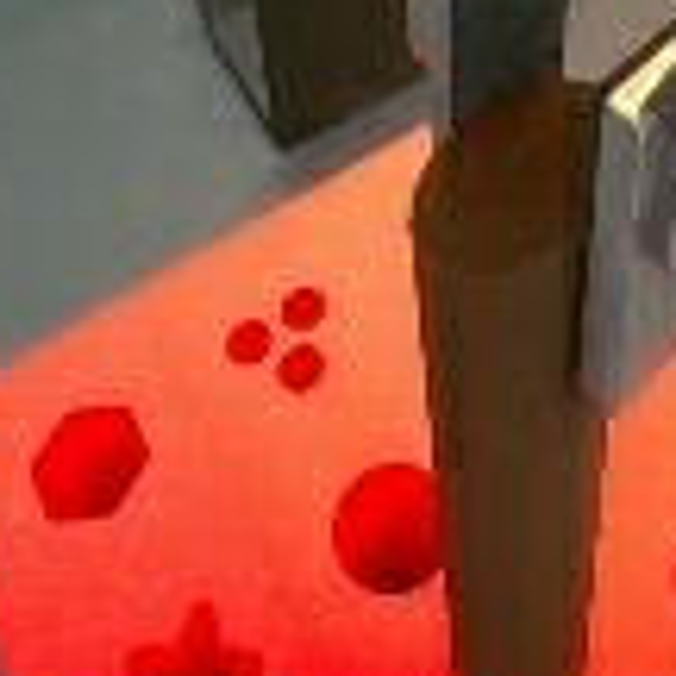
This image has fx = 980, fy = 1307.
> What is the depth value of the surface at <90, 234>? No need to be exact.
44 centimetres.
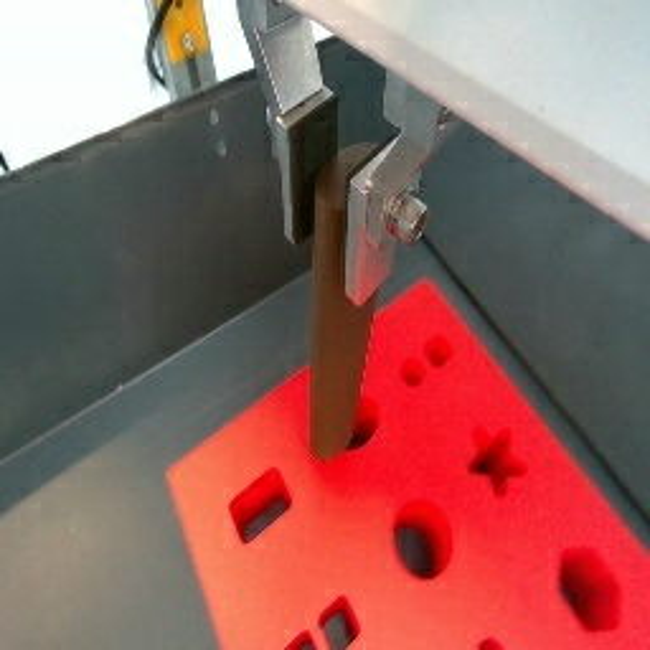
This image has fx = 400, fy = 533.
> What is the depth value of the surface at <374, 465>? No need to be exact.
26 centimetres.
